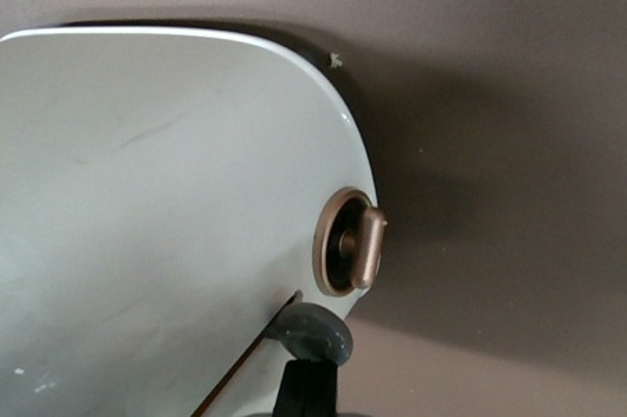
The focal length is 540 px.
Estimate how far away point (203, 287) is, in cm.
13.8
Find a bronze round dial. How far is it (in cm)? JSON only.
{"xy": [351, 241], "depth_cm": 19.2}
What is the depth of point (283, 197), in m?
0.166
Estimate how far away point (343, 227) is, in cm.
19.1
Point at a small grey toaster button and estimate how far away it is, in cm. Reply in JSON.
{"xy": [314, 333], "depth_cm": 15.2}
